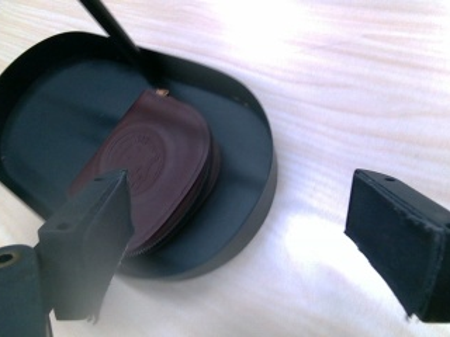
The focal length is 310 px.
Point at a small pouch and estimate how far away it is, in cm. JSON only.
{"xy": [159, 145], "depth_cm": 20.3}
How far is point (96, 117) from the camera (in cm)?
27.7
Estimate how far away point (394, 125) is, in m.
0.195
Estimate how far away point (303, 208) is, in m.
0.191
